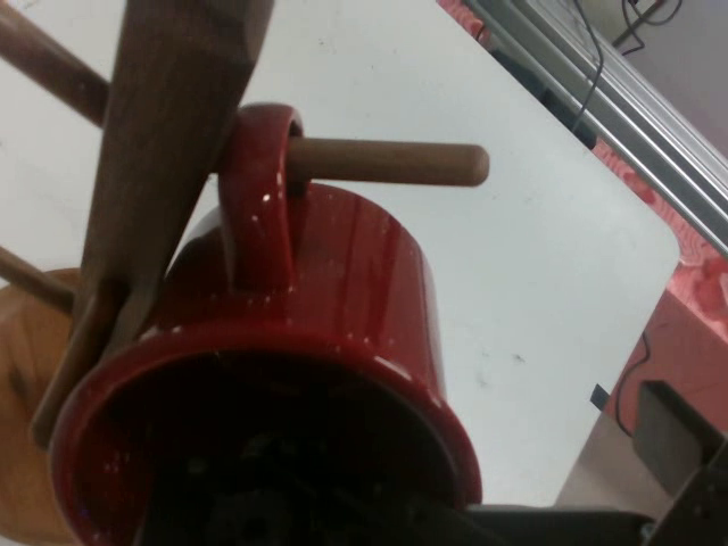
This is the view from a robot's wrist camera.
The z-distance from the camera to the spot at (270, 276) is 6.0 in.
The red mug at (340, 286) has a depth from the camera of 6.4 in.
Measured point to point, the red mug at (340, 286) and the spot at (344, 355) are 0.9 in apart.
The range from the camera to the spot at (352, 357) is 5.7 in.
Looking at the spot at (463, 317) and the spot at (344, 355), the camera sits closer to the spot at (344, 355).
In terms of distance to the camera, between the spot at (671, 380) and the spot at (422, 117) the larger belongs to the spot at (671, 380).
The spot at (485, 313) appears at a camera distance of 20.6 in.
